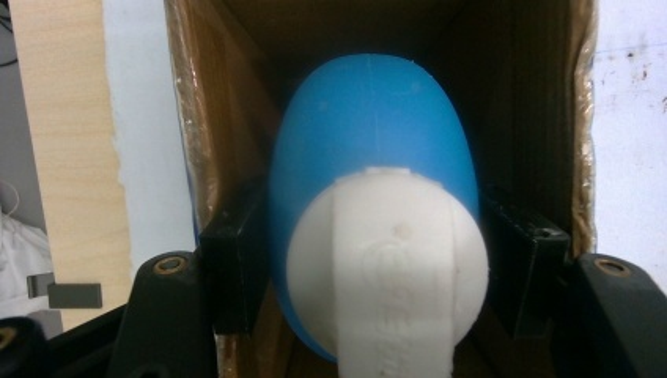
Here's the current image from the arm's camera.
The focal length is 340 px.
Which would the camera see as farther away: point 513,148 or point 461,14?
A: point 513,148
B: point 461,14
B
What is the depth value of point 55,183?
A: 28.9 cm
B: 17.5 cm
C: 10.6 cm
A
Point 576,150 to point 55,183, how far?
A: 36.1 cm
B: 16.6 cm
A
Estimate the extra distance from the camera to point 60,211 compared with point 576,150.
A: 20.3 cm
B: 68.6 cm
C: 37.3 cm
A
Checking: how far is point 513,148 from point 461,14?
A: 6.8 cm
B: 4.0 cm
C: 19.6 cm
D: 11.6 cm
A
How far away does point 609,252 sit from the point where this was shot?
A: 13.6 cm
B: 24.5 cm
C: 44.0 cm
B
